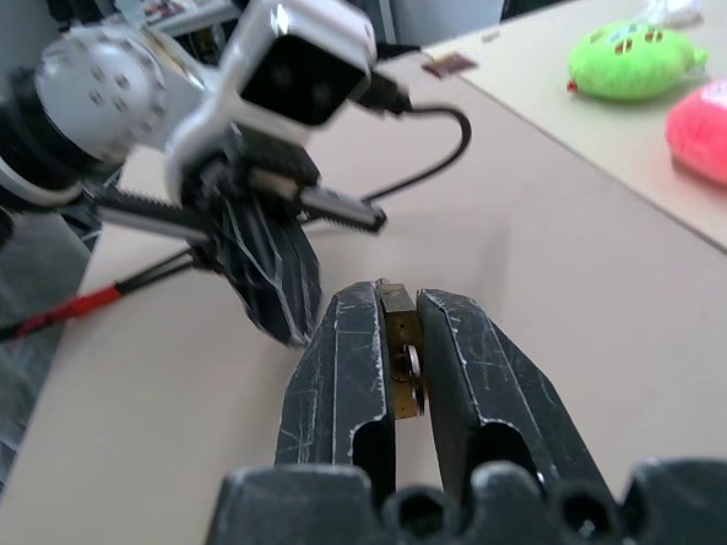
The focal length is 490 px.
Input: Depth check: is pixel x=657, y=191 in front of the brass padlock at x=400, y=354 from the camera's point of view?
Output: Nope.
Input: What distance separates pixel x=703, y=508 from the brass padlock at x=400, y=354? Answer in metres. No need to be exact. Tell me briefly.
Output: The direct distance between pixel x=703, y=508 and the brass padlock at x=400, y=354 works out to 0.05 metres.
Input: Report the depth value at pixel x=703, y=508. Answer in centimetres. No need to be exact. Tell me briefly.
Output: The distance from the camera to pixel x=703, y=508 is 5 centimetres.
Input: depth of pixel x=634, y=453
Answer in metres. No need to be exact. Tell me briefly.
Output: Pixel x=634, y=453 has a depth from the camera of 0.18 metres.
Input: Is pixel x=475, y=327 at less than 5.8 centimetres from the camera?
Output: Nope.
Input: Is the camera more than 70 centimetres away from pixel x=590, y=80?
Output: Nope.
